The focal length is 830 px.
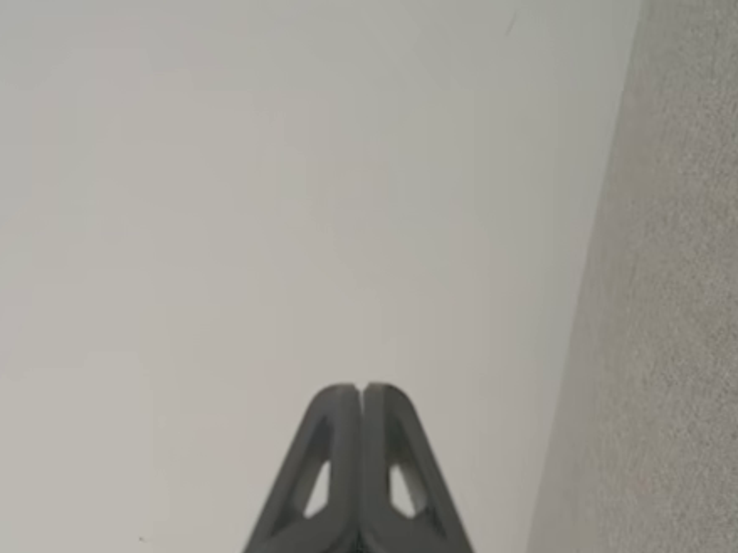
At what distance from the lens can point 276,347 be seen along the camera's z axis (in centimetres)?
59.5

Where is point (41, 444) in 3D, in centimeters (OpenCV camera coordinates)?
(-24.3, 12.5, 60.9)

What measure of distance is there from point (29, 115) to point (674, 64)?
381mm

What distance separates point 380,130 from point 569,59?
12.9 cm

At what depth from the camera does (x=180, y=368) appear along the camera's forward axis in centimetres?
59.5

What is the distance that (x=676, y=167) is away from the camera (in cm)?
30.7

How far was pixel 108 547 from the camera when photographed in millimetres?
654

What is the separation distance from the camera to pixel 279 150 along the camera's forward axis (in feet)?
1.76

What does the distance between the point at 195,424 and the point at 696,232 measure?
43.0cm

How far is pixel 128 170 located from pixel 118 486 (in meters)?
0.25

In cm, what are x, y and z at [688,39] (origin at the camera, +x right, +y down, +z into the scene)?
(11.5, -8.6, 29.9)

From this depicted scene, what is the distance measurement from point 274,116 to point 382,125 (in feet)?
0.23

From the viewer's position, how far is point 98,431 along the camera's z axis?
611 mm

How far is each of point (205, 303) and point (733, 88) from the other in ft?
1.30

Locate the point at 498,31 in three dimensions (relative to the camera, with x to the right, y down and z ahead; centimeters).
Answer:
(8.1, -15.4, 52.0)

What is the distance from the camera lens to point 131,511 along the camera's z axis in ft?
2.11

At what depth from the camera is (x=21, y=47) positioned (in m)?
0.49

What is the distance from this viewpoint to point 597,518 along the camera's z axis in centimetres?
37.6
